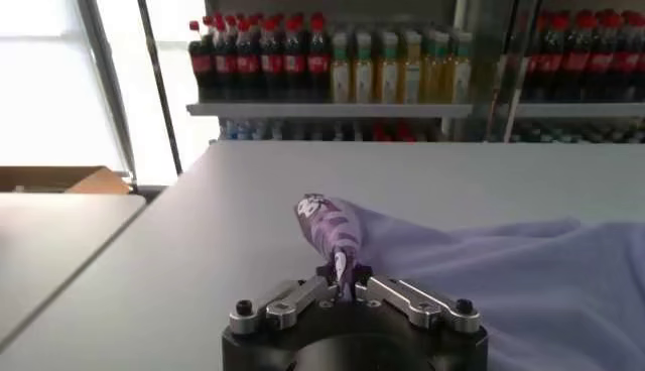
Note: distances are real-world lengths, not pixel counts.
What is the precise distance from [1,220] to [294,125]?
1.02m

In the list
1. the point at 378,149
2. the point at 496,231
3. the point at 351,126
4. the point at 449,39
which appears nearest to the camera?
the point at 496,231

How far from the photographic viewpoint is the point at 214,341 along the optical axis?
0.739 ft

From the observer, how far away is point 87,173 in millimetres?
1893

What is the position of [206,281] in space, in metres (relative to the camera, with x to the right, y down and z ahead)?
(-0.096, 0.075, 0.274)

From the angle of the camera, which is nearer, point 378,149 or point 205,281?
point 205,281

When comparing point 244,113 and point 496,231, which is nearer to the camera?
point 496,231

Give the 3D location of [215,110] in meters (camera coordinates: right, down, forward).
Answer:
(-0.341, -0.255, 1.055)

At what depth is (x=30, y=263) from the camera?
11.35 inches

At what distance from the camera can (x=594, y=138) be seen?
116.0 cm

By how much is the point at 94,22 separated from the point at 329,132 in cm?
128.8

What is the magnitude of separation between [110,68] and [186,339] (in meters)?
1.87

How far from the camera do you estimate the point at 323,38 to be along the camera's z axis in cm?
96.5

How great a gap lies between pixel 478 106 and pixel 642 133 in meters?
0.69

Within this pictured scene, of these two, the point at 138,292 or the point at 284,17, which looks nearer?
the point at 138,292

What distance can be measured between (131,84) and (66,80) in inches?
14.64

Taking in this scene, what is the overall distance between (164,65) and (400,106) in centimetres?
119.8

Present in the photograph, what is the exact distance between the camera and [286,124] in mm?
1293

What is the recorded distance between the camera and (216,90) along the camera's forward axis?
105.1cm

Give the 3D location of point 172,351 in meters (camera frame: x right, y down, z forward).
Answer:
(-0.099, 0.106, 0.219)

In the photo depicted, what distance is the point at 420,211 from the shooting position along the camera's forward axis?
363mm

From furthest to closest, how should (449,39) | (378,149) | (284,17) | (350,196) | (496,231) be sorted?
(284,17)
(449,39)
(378,149)
(350,196)
(496,231)

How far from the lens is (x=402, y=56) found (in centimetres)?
99.2
